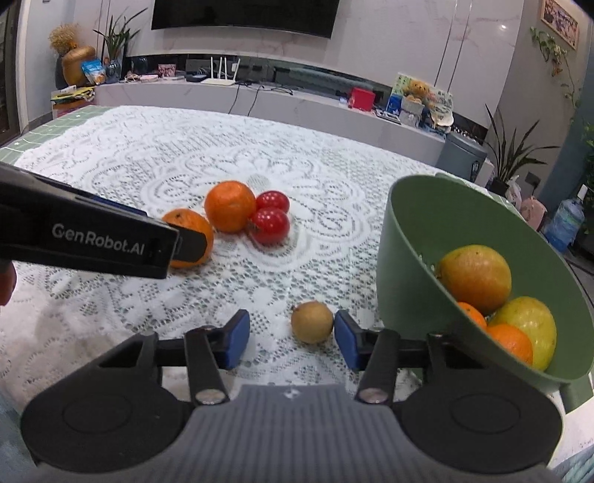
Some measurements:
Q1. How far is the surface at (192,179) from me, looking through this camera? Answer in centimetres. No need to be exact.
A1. I'd estimate 29cm.

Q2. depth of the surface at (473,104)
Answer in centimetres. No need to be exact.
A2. Close to 136cm.

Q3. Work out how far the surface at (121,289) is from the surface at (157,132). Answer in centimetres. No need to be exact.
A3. Just about 34cm.

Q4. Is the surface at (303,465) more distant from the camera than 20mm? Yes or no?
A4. Yes.

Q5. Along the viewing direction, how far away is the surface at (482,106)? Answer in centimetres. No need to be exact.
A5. It's about 135cm away.

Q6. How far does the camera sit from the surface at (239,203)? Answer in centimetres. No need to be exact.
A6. Somewhere near 21cm.

